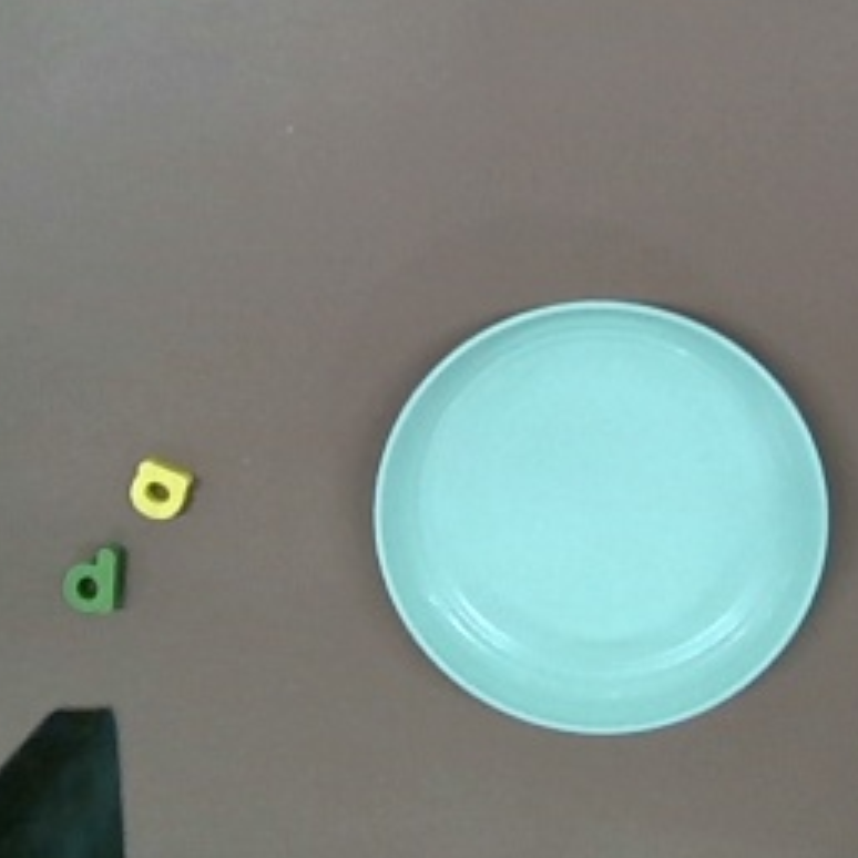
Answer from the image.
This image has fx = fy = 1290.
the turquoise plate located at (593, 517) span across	19.8 cm.
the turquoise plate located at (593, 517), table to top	1.9 cm.
